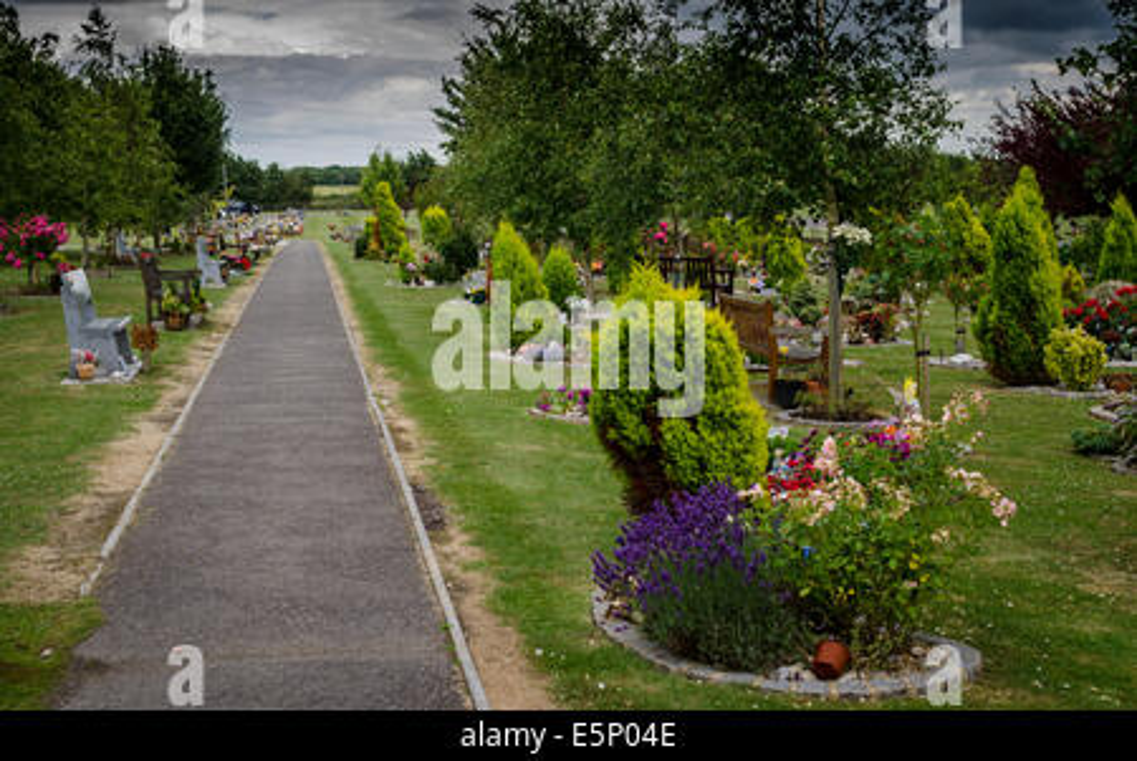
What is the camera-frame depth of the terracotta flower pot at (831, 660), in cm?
637.1
